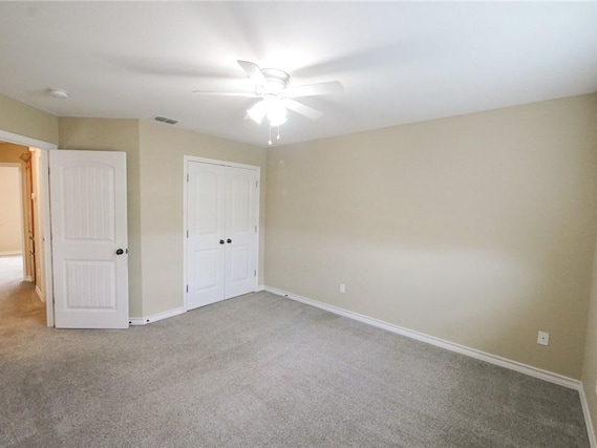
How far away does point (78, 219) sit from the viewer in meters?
3.07

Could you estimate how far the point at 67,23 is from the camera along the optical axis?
147 centimetres

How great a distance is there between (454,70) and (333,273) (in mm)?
2733

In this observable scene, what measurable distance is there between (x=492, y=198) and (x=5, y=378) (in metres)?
4.54

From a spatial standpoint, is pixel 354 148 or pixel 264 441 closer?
pixel 264 441

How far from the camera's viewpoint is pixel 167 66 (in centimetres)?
196

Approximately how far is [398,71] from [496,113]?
135 centimetres

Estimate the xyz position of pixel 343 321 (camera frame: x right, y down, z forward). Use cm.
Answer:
(58, 127, 372)

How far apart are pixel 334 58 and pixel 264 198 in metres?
3.15

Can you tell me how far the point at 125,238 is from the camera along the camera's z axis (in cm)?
320

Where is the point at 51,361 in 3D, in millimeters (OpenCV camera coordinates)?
(-2257, 1256, 2476)

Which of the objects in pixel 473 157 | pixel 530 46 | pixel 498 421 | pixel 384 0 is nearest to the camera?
pixel 384 0

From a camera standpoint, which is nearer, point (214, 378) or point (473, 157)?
point (214, 378)

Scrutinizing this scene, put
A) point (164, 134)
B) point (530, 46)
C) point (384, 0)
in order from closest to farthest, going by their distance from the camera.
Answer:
point (384, 0), point (530, 46), point (164, 134)

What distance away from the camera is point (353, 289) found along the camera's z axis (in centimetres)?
384

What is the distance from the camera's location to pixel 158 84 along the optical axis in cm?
225

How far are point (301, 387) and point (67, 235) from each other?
118 inches

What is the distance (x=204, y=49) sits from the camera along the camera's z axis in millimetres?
1745

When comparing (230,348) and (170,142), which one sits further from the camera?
(170,142)

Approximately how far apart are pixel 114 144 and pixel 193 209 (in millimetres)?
1195

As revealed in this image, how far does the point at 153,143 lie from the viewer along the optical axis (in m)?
3.36

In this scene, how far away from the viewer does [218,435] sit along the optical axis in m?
1.80

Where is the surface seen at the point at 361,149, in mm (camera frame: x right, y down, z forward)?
(794, -953, 3678)
